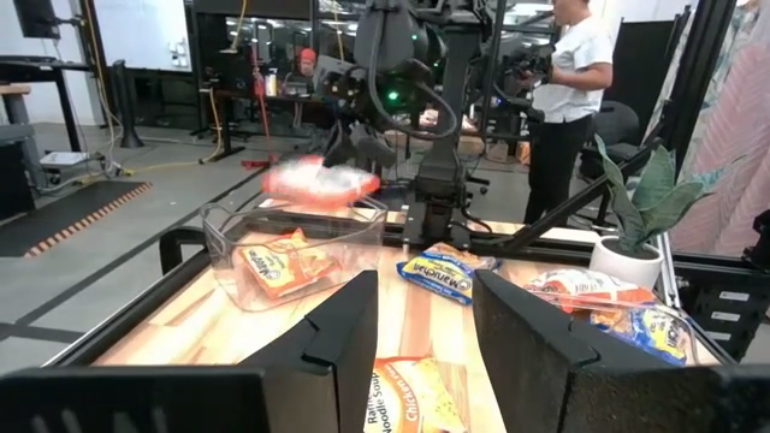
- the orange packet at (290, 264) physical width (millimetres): 95
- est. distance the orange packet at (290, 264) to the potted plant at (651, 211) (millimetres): 524
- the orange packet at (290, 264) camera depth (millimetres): 547
